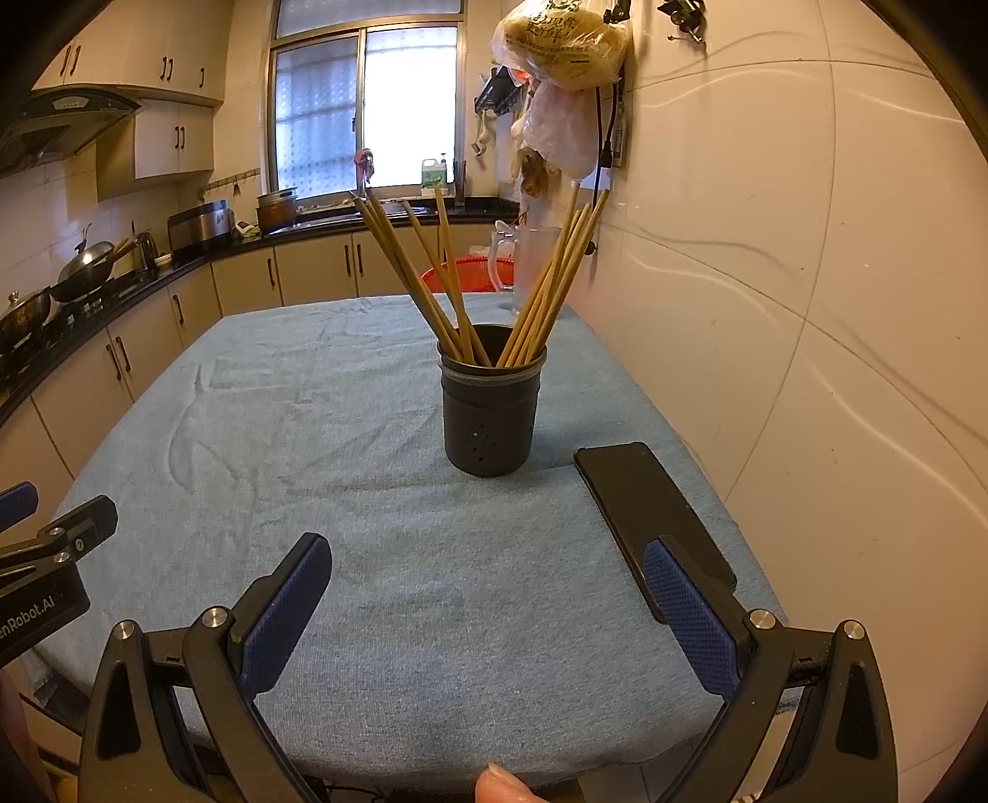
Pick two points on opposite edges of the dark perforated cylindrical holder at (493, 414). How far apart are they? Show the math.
Actual size: about 7.0 cm
Edges: (443, 412), (535, 413)
Size in the image = sqrt((535 - 443)^2 + (413 - 412)^2) = 92 px
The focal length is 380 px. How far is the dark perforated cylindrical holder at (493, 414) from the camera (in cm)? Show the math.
Distance = focal length * actual size / size in the image = 380 * 7.0 / 92 = 28.9 cm
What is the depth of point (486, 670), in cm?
17.7
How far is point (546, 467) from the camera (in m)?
0.315
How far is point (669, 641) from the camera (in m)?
0.185
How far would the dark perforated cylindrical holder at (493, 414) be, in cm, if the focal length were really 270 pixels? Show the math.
Distance = focal length * actual size / size in the image = 270 * 7.0 / 92 = 20.5 cm
